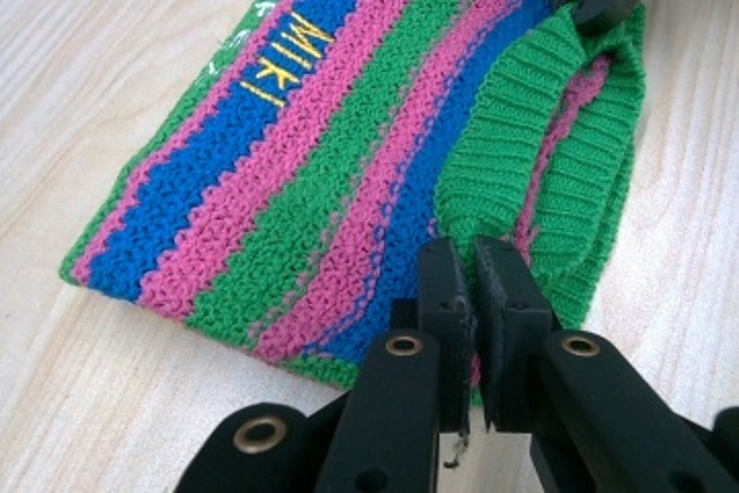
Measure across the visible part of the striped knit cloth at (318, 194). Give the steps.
Physical size: about 12.7 cm
Edges: (111, 194), (625, 194)
Size in pixels = 625 - 111 = 514 px
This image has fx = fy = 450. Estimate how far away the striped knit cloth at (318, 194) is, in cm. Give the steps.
Distance = focal length * physical size / size in pixels = 450 * 12.7 / 514 = 11.1 cm
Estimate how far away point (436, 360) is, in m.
0.067
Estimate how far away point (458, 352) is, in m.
0.077
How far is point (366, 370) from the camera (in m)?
0.066
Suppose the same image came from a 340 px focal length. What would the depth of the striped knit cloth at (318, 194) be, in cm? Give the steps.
Distance = focal length * physical size / size in pixels = 340 * 12.7 / 514 = 8.4 cm
